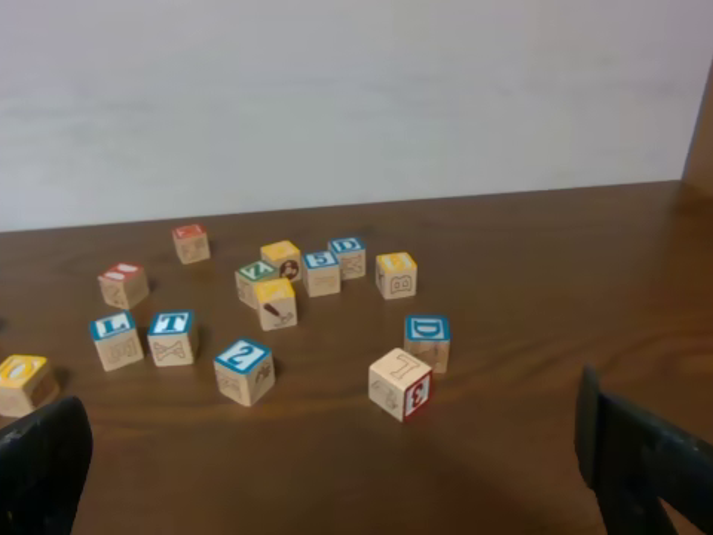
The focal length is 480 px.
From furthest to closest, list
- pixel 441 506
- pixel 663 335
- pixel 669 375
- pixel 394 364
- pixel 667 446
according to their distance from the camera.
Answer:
pixel 663 335 > pixel 669 375 > pixel 394 364 > pixel 441 506 > pixel 667 446

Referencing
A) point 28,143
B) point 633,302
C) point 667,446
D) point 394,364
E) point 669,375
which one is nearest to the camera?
point 667,446

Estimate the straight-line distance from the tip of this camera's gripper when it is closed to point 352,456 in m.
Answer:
0.215

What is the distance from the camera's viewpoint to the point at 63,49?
1.601 feet

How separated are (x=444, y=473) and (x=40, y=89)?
550 millimetres

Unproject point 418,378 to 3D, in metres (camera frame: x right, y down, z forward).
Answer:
(0.039, 0.070, 0.310)

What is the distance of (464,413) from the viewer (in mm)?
324

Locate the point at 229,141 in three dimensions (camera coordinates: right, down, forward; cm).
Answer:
(-15.2, -15.0, 56.6)

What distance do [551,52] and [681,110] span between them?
21.0cm

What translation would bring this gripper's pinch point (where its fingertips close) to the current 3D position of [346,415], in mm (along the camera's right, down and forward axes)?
(-1, 64, 227)

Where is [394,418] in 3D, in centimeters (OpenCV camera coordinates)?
(2.5, 9.9, 32.0)

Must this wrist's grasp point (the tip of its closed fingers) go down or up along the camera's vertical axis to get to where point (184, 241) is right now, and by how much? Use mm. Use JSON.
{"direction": "up", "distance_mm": 61}

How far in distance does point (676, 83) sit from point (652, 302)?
356 millimetres

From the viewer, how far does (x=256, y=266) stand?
0.433 meters

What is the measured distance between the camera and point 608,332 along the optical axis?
401 mm

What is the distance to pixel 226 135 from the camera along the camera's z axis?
1.845 ft

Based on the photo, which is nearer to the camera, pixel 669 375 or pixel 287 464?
pixel 287 464

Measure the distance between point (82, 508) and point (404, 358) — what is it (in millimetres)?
211

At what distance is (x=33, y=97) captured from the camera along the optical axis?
0.504 m

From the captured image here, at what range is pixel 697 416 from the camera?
324 mm

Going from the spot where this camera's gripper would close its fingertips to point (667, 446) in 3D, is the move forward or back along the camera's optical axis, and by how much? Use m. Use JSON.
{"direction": "back", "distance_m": 0.019}

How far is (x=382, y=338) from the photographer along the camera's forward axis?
393 mm

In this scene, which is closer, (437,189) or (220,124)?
(220,124)

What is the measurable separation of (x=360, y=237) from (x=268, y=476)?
12.53 inches

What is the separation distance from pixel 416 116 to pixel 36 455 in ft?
1.879

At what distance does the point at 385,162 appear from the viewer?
61.3 cm

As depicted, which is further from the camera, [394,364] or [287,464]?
[394,364]
